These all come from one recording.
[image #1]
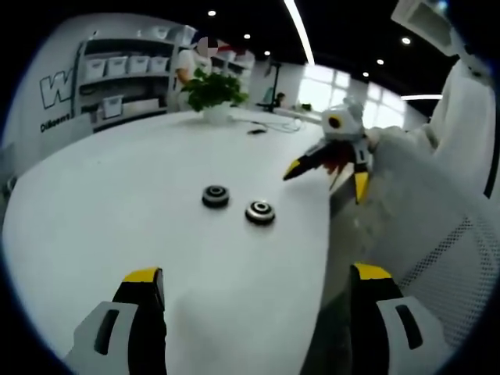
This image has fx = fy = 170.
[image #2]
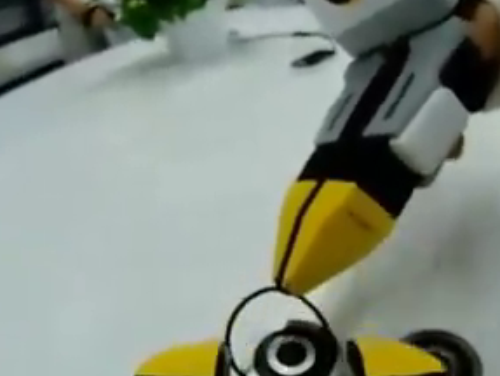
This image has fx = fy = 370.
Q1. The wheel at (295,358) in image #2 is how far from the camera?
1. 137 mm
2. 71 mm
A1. 1

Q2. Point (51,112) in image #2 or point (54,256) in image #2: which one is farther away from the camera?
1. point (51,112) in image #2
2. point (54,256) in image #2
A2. 1

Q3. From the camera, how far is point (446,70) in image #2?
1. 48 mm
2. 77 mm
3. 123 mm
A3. 3

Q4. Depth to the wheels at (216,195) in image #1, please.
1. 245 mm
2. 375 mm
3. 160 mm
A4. 1

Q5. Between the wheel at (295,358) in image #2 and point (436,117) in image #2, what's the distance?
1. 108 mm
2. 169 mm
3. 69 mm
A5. 1

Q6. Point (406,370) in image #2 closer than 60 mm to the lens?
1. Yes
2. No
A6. 2

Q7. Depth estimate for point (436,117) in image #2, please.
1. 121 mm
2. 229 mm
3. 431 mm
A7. 1

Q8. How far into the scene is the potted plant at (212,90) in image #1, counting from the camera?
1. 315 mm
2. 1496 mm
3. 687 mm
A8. 3

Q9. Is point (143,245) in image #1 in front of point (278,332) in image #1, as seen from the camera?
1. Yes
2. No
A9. 2

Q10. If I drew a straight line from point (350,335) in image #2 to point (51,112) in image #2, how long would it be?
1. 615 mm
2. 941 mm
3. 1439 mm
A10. 1

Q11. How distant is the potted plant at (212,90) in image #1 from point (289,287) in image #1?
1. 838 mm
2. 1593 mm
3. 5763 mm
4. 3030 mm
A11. 1

